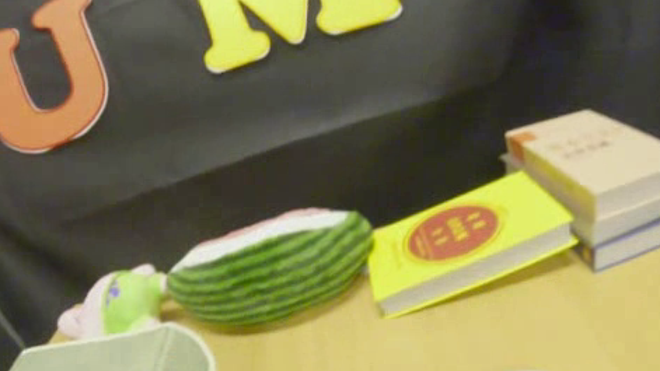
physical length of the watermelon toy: 29.2 cm
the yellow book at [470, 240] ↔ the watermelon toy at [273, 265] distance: 26.0 cm
